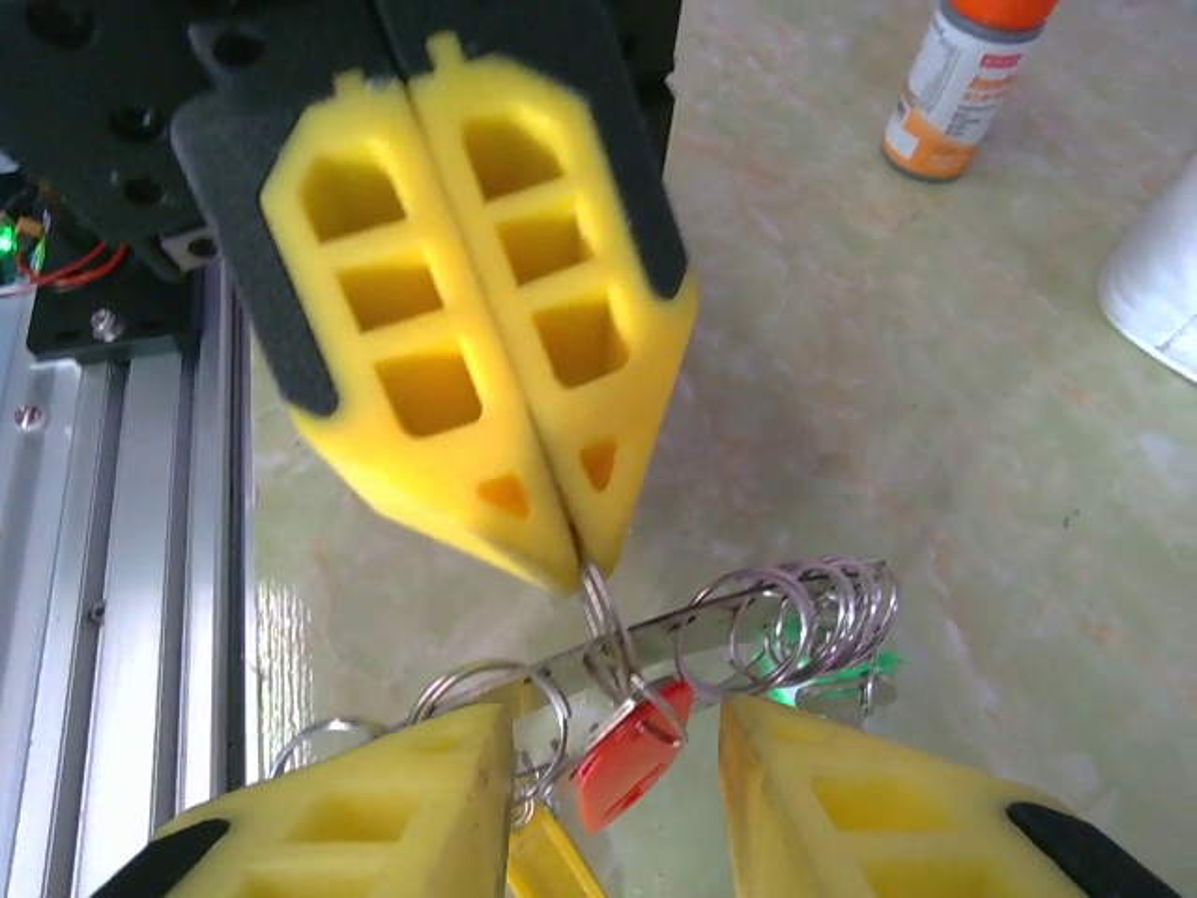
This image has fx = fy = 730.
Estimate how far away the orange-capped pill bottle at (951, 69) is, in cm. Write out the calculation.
Actual size ≈ 5.0 cm
Opposite edges: (919, 52), (1003, 98)
Apparent size = √((1003 - 919)² + (98 - 52)²) = 96 px
Distance = focal length × actual size / apparent size = 730 × 5.0 / 96 = 38.0 cm
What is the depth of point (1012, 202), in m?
0.42
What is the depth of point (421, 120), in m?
0.08
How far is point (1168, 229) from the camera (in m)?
0.34
